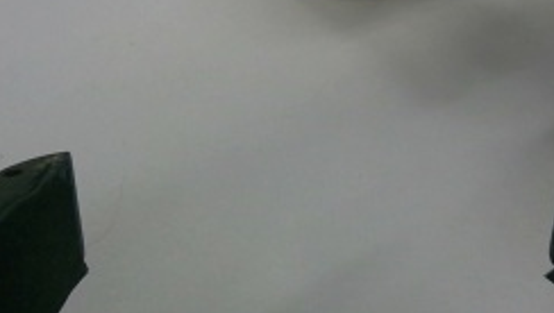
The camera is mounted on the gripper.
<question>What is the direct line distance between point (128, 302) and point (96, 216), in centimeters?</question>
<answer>Around 3.6 cm.</answer>
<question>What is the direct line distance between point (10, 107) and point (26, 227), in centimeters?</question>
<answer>Around 15.6 cm.</answer>
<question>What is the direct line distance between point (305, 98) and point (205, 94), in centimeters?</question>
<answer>Around 4.6 cm.</answer>
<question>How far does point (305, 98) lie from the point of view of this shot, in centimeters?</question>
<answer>Maybe 22.9 cm.</answer>
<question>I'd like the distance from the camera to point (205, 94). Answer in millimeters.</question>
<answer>224 mm, roughly.</answer>
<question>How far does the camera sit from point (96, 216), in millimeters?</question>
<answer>It's roughly 177 mm from the lens.</answer>
